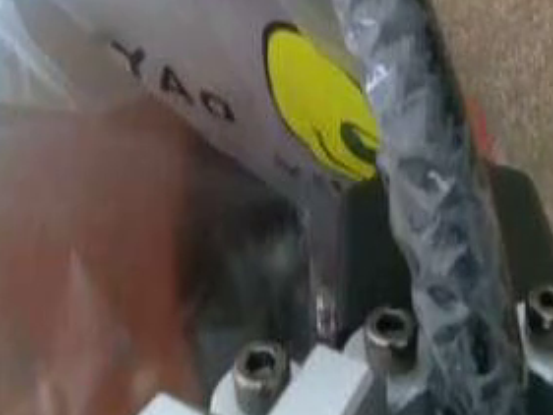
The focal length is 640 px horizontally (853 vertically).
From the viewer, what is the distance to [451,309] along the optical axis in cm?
8.3

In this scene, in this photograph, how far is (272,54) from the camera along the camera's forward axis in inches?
6.01

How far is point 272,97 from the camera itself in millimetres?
165

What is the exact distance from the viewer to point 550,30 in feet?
0.976
